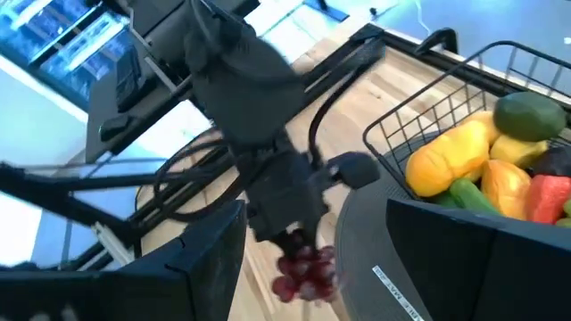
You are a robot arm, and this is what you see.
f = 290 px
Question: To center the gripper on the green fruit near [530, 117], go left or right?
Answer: right

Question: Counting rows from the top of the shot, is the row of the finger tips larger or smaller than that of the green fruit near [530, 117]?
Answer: larger

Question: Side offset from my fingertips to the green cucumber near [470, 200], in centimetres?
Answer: right by 19.2

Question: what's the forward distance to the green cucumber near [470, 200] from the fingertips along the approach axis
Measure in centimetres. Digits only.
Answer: 19.6

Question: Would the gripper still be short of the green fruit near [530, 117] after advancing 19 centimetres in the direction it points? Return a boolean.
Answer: true

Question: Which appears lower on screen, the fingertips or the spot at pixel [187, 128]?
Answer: the fingertips

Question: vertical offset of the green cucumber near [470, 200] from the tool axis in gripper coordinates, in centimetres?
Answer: down by 10.0

